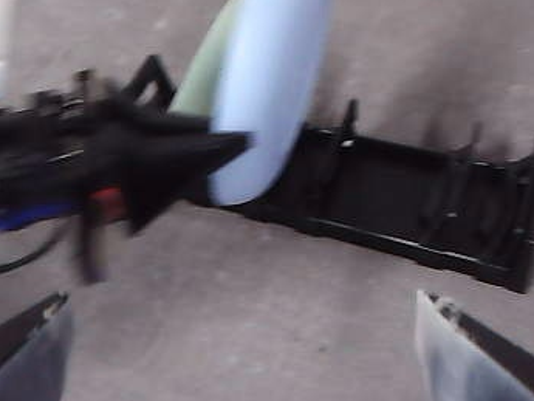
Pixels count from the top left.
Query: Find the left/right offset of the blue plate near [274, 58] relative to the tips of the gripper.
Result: Right: 11 millimetres
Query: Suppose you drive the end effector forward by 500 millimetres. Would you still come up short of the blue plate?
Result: Nope
